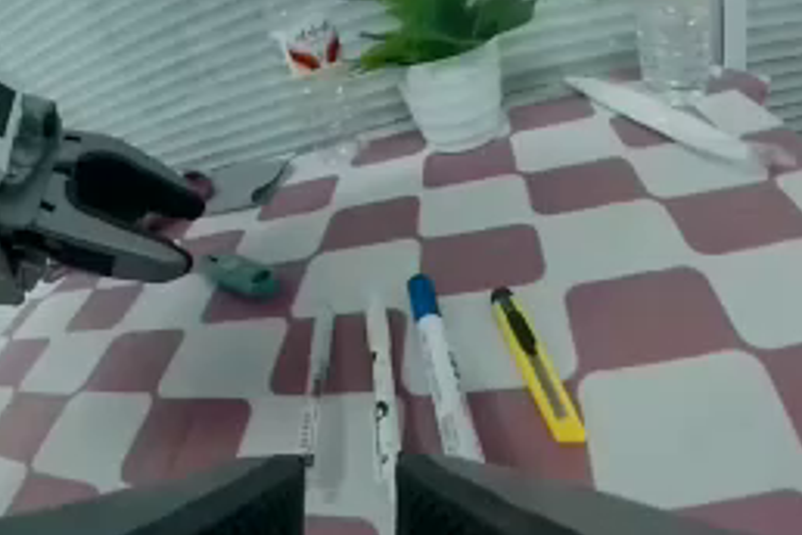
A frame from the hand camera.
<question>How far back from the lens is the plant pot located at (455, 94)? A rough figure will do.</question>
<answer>405 millimeters</answer>
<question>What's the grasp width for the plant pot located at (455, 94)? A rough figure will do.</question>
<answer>83 millimeters</answer>
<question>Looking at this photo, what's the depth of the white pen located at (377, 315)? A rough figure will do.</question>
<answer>287 millimeters</answer>
